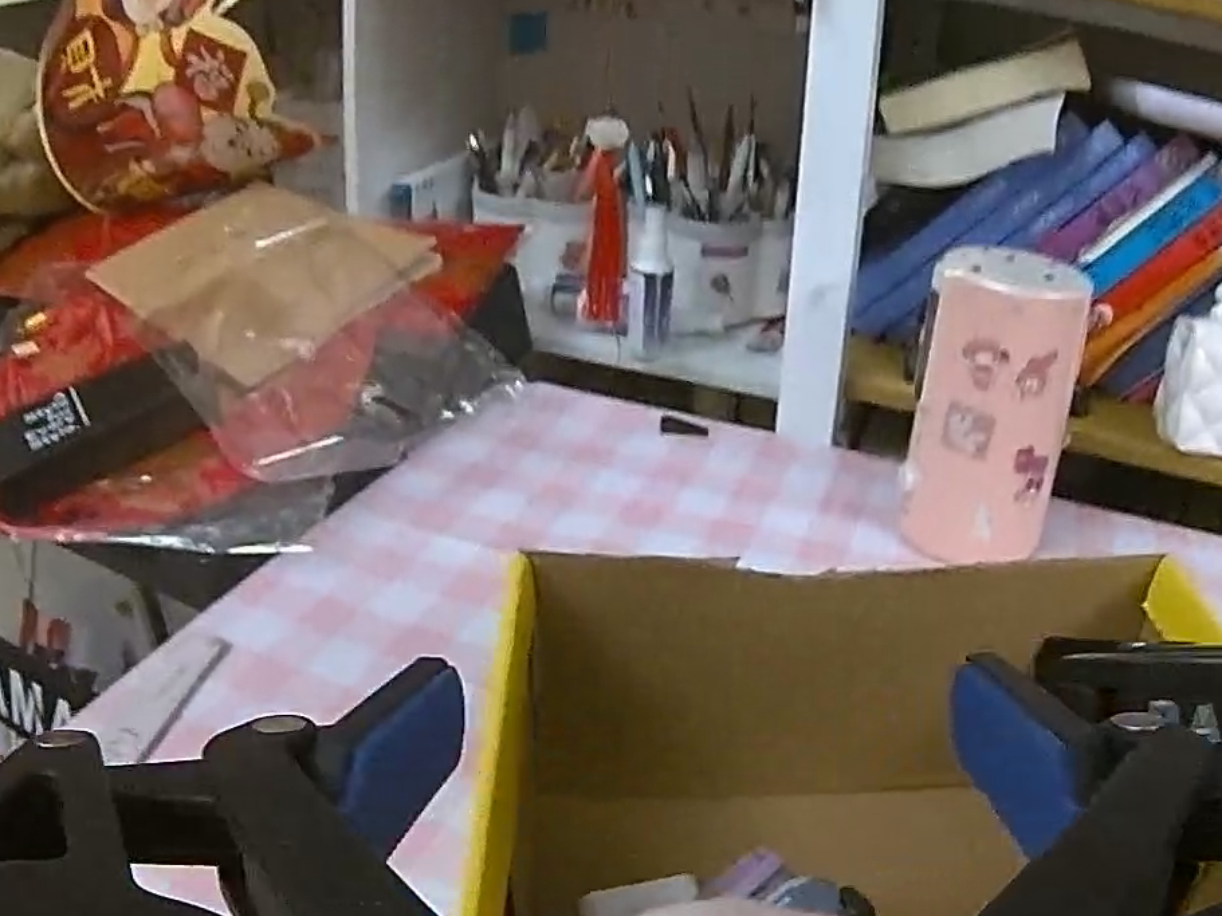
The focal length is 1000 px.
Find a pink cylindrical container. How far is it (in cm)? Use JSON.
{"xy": [991, 405], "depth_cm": 49.6}
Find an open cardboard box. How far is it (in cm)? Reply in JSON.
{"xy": [817, 660], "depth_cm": 34.6}
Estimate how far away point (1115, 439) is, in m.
0.61
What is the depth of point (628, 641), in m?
0.34
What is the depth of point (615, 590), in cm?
32.7
